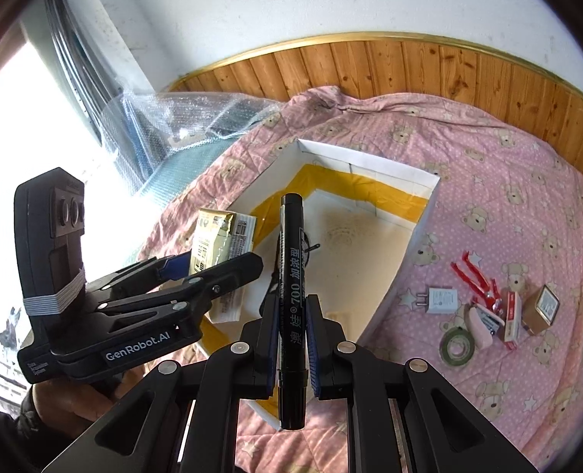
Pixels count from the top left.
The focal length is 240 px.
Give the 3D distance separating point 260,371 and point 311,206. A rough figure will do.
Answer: 37 centimeters
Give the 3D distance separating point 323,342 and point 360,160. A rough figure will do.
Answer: 27 centimeters
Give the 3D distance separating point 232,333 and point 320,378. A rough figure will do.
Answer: 29 centimeters
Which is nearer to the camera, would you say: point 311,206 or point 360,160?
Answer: point 360,160
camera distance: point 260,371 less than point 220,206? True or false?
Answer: true
